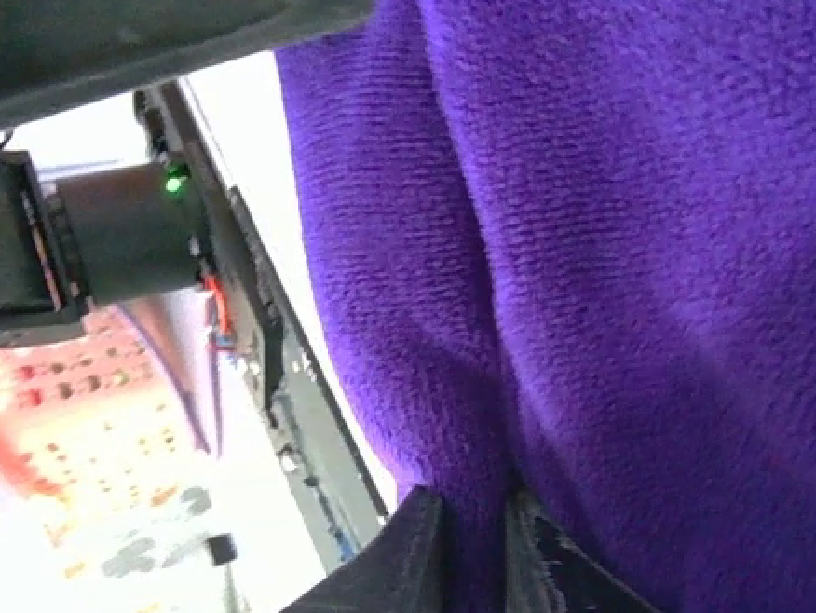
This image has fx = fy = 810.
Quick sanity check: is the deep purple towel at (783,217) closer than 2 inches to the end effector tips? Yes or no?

no

